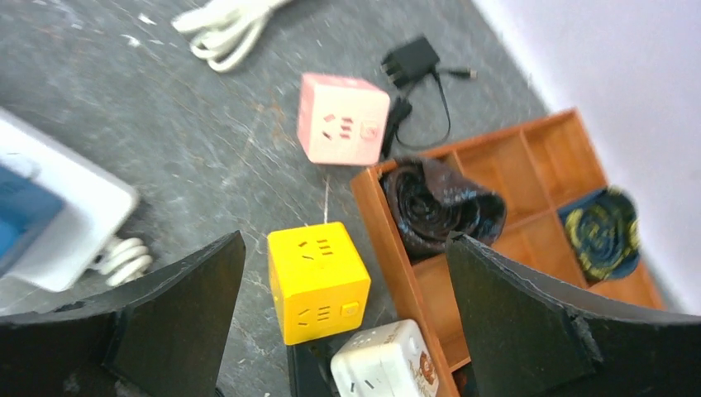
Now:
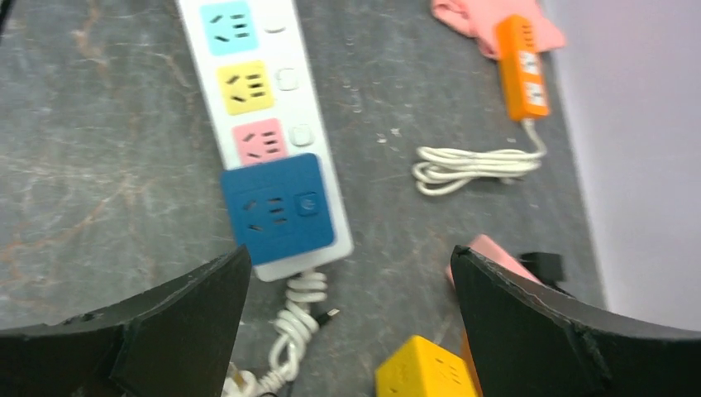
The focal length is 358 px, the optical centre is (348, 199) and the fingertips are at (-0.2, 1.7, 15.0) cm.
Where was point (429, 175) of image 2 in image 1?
[212, 46]
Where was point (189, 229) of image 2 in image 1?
out of view
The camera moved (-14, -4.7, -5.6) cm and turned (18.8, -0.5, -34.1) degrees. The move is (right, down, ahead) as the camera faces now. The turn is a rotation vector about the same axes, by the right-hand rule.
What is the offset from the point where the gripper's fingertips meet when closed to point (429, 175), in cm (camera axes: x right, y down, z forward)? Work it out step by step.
Same point in image 1: (212, 46)
Lens distortion: small
With the camera's turn undone = (212, 46) rotated by (-18.8, 0.5, 34.1) degrees = (295, 124)
Shift in x = 295 - 429 = -134 px
Pixels from centre = 295 - 348 = -53 px
Depth = (focal length × move right - pixels from centre × move ahead) / shift = (358 × (-14) - (-53) × (-5.6)) / (-134) = (-5012 - 296.8) / (-134) = -5308.8 / (-134) = 39.6 cm
Right of the camera = (x - centre x) × depth / focal length = (429 - 348) × 39.6 / 358 = 9.0 cm
Down from the camera = (y - centre y) × depth / focal length = (175 - 199) × 39.6 / 358 = -2.7 cm
Offset = (right, down, depth) - fingertips = (9.0, -2.7, 39.6) - (-0.2, 1.7, 15.0) = (9.2, -4.4, 24.6) cm
Would closing now pinch that exact spot? no
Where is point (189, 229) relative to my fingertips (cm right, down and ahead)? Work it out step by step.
Same point in image 1: out of view, so can't triangulate
Depth ≈ 28.1 cm
Right of the camera = (x - centre x) × depth / focal length = (189 - 348) × 28.1 / 358 = -12.5 cm
Down from the camera = (y - centre y) × depth / focal length = (229 - 199) × 28.1 / 358 = 2.4 cm
Offset = (right, down, depth) - fingertips = (-12.5, 2.4, 28.1) - (-0.2, 1.7, 15.0) = (-12.3, 0.7, 13.1) cm
Would closing now pinch that exact spot? no
